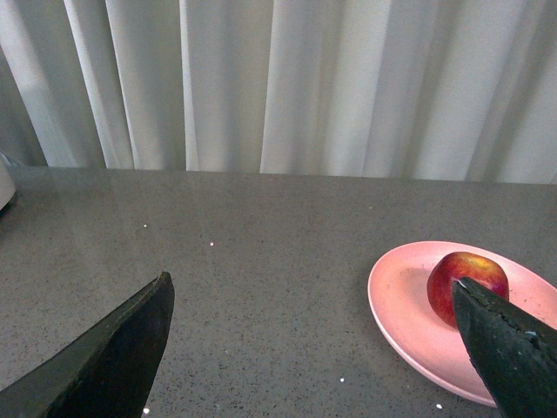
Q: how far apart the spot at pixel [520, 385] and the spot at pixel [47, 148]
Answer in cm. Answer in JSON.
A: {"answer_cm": 86.3}
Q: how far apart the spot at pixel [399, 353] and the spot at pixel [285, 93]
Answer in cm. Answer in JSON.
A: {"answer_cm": 46.5}
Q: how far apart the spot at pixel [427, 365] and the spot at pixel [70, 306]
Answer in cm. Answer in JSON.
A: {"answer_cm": 40.2}
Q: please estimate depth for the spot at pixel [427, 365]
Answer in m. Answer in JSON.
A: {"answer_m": 0.340}
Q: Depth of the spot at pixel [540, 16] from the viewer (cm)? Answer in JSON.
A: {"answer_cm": 55.1}
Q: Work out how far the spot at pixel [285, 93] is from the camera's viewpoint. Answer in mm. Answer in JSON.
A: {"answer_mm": 621}
